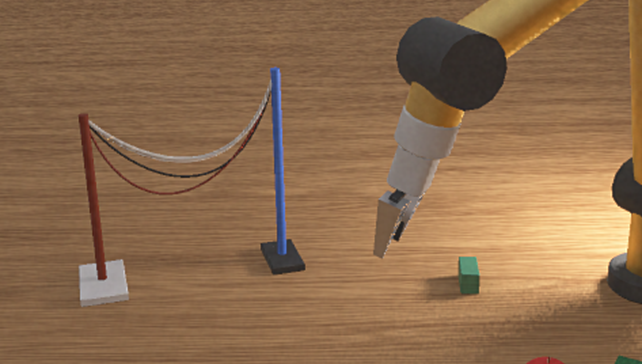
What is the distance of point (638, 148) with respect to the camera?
1.329 metres

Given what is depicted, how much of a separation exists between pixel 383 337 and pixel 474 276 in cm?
19.5

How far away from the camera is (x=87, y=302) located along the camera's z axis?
1405mm

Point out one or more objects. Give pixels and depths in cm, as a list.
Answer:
- block [468, 275]: 141.6 cm

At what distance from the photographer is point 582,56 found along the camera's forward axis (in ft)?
8.925

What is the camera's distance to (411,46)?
1.066 metres

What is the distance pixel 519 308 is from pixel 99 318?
64.5cm

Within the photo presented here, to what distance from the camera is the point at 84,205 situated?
5.800ft

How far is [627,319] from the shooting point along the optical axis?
1.354 m

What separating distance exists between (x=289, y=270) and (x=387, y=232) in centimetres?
39.1

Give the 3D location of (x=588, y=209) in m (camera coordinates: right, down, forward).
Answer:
(0.505, 0.052, 1.711)

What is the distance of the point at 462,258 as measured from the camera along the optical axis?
1465mm

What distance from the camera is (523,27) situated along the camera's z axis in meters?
1.072

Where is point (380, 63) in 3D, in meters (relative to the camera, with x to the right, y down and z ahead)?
(0.181, -0.360, 2.700)

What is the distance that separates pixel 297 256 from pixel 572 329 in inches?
18.07
